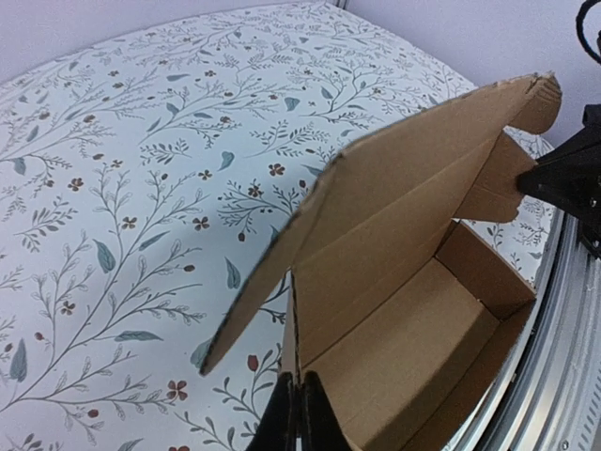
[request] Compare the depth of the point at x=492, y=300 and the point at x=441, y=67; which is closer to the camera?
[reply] point at x=492, y=300
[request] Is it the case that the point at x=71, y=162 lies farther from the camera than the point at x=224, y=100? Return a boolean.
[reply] False
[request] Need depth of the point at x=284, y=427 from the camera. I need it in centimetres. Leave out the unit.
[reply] 6.1
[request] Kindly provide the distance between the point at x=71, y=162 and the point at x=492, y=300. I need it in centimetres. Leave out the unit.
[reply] 42.4
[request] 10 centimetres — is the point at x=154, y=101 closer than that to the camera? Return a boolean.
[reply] False
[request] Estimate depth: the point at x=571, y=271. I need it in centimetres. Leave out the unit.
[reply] 30.9
